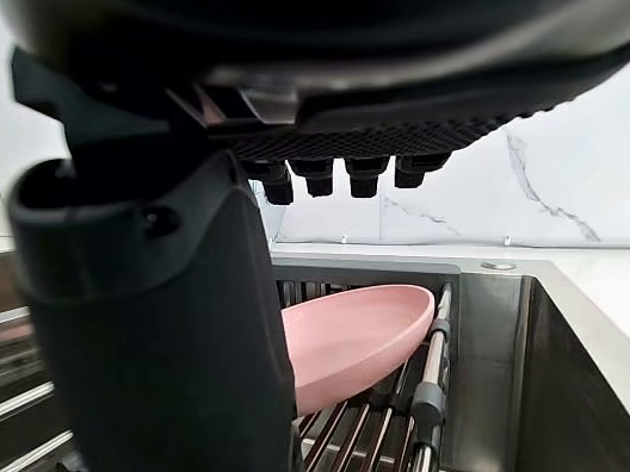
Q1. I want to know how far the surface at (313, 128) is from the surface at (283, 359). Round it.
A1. 4cm

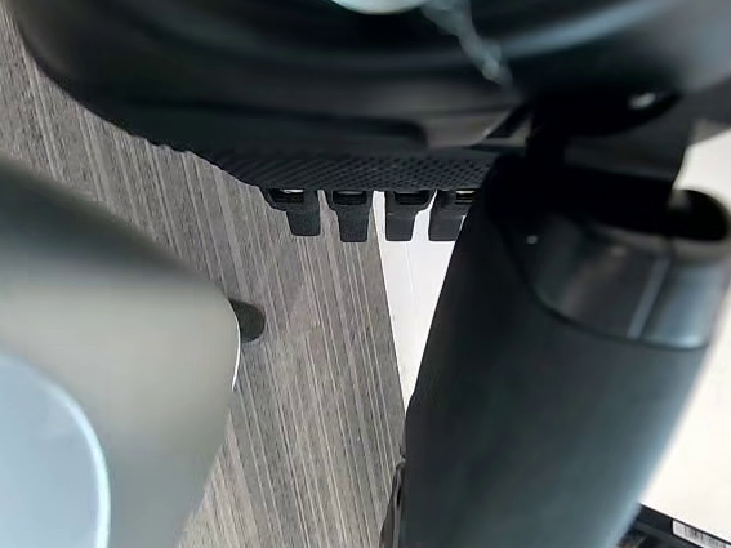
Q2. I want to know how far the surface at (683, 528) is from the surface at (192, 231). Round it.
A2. 73cm

